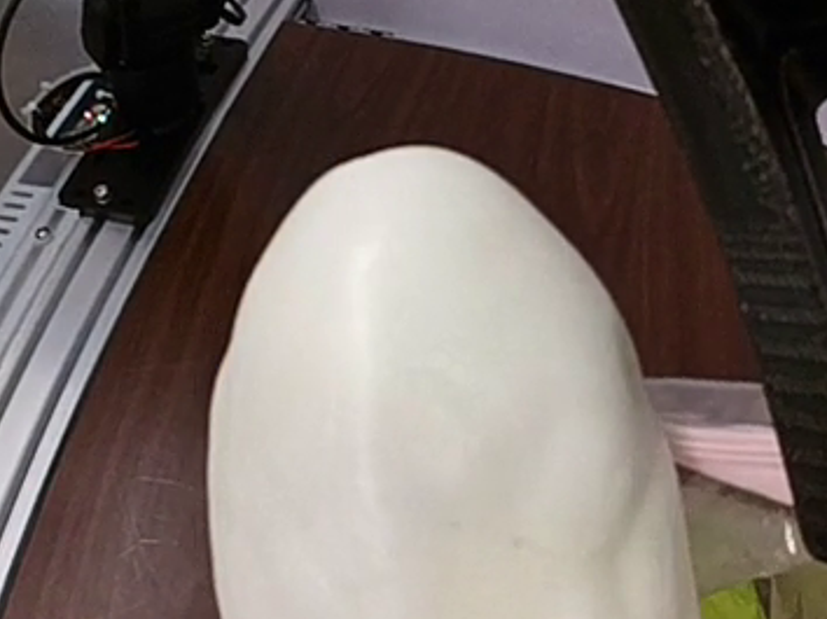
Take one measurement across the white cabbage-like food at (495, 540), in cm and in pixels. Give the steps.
Real size ~ 5.0 cm
Opposite edges: (213, 583), (684, 512)
Size in pixels = sqrt((684 - 213)**2 + (583 - 512)**2) = 476 px
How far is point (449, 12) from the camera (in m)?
0.66
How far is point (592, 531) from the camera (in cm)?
7.1
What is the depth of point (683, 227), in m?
0.54
